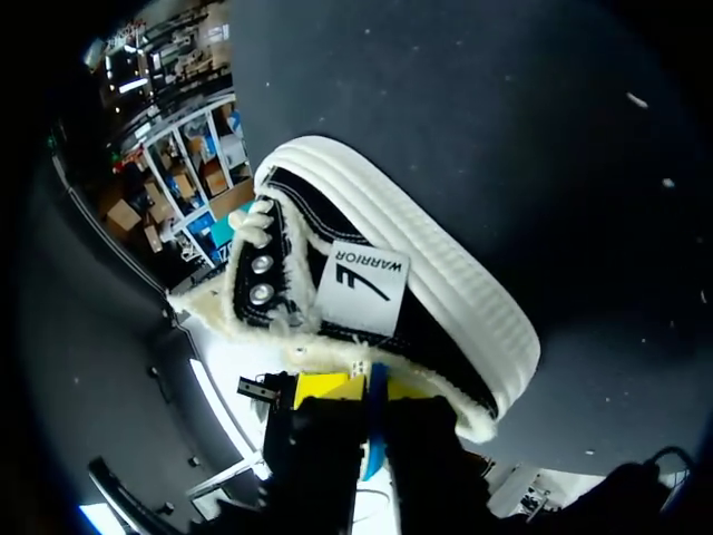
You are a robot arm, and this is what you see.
Which object lies further away from the lens, the spot at pixel (445, 404) or the spot at pixel (314, 214)?
A) the spot at pixel (314, 214)
B) the spot at pixel (445, 404)

A

Looking at this photo, what's the depth of the spot at pixel (369, 255)?
A) 3.8 inches
B) 1.9 inches

A

What distance separates the spot at pixel (193, 194) from the camera?
A) 46.9 inches
B) 71.6 inches

B

The spot at pixel (387, 276) is how far from the camera?
A) 3.6 inches
B) 1.4 inches
C) 2.2 inches

A

Guess how far the spot at pixel (235, 291) is from the lens.
A) 7.0 inches
B) 3.7 inches
C) 1.9 inches
D) 1.0 inches

B

